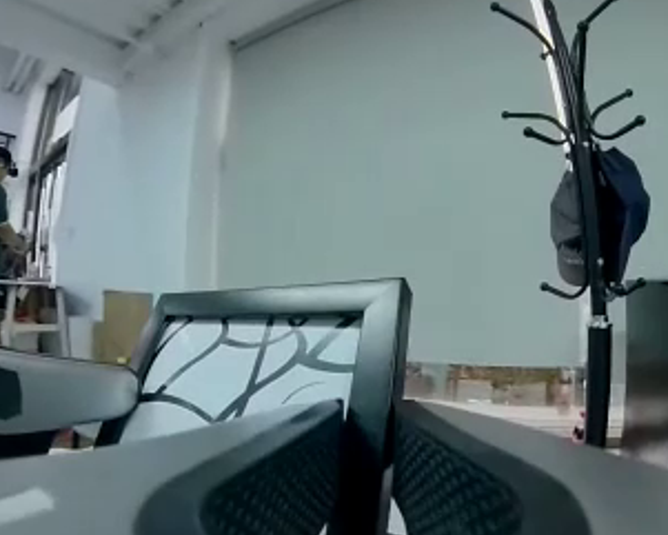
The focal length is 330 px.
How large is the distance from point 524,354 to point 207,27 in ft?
7.489

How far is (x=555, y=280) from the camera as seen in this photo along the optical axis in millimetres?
953

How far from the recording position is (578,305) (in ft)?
3.009

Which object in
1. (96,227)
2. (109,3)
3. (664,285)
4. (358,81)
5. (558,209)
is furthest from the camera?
(96,227)

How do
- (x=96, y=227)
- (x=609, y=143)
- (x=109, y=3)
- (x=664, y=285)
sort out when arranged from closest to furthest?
(x=664, y=285), (x=609, y=143), (x=109, y=3), (x=96, y=227)

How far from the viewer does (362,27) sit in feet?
4.317

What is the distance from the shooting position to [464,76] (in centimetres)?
108.8

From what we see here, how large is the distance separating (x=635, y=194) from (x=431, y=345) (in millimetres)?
847

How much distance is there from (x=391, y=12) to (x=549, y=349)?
152.4 cm

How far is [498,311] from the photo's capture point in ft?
3.452

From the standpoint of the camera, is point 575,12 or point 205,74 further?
point 205,74

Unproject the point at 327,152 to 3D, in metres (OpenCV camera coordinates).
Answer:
(-0.035, -0.499, 1.404)

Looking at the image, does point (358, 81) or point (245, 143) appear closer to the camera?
point (358, 81)

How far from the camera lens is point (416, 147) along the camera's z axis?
119.7 cm

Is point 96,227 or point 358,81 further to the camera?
point 96,227

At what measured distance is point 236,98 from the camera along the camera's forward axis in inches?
67.95

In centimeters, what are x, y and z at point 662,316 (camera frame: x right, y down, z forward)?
(64.3, 11.5, 48.8)

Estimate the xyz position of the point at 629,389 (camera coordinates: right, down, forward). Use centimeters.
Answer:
(76.1, 34.5, 67.4)

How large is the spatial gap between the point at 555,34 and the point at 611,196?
0.404 metres

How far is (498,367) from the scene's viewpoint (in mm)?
1154

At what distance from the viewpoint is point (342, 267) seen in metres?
1.363

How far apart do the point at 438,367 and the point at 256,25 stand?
2.022m

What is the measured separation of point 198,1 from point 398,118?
57.72 inches
